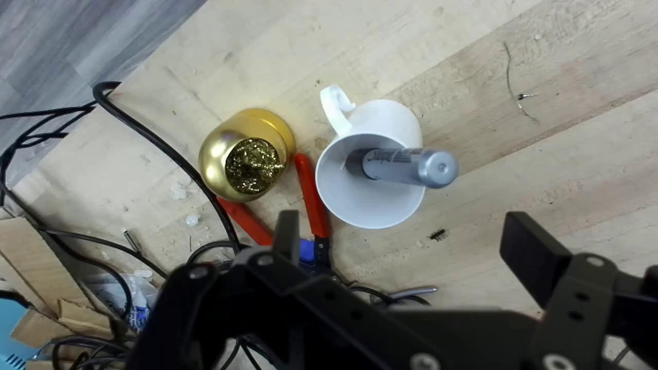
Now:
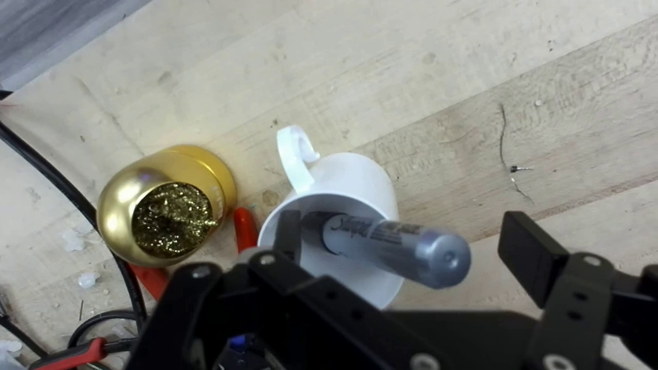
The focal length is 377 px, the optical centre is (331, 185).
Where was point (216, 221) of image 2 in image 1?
[282, 164]
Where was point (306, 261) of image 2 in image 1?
[352, 188]
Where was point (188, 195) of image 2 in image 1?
[260, 146]
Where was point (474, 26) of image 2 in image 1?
out of view
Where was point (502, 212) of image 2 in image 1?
[514, 135]
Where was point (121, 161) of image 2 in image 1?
[205, 126]
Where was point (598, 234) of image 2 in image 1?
[601, 144]
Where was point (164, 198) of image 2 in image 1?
[244, 151]
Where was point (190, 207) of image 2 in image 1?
[262, 156]
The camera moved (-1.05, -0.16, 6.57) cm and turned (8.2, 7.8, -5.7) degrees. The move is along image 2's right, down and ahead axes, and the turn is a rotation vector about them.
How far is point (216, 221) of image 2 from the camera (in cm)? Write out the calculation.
Match in image 1: (282, 164)
Lens distortion: small
With the camera's turn undone = (282, 164) rotated by (-8.2, -7.8, 5.7) degrees = (228, 211)
Parallax in x = 228 - 216 = 12 px
Pixels from centre = 228 - 331 = -103 px
Depth = (focal length · move right - pixels from centre · move ahead) / parallax = (377 · (-1.05) - (-103) · 6.57) / 12 = (-395.85 - (-676.71)) / 12 = 280.86 / 12 = 23.4 cm
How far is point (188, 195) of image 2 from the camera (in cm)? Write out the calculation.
Match in image 1: (260, 146)
Lens distortion: small
With the camera's turn undone = (260, 146) rotated by (-8.2, -7.8, 5.7) degrees = (207, 190)
Parallax in x = 207 - 188 = 19 px
Pixels from centre = 207 - 331 = -124 px
Depth = (focal length · move right - pixels from centre · move ahead) / parallax = (377 · (-1.05) - (-124) · 6.57) / 19 = (-395.85 - (-814.68)) / 19 = 418.83 / 19 = 22.0 cm
